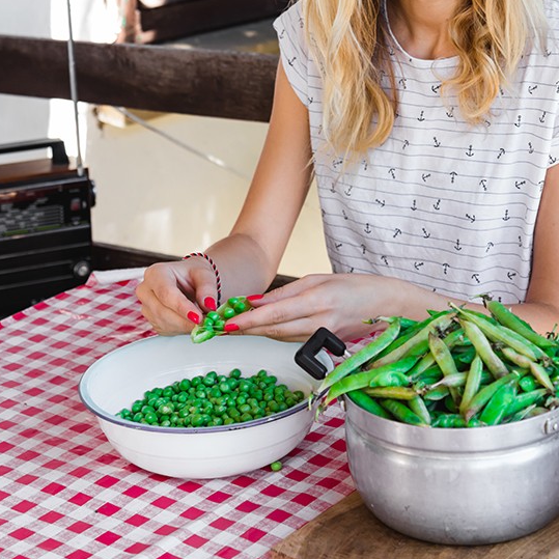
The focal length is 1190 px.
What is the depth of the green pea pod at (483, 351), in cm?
107.4
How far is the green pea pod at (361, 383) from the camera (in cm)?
107.2
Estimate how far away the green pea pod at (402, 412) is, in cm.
105.2
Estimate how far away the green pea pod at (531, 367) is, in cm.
106.1
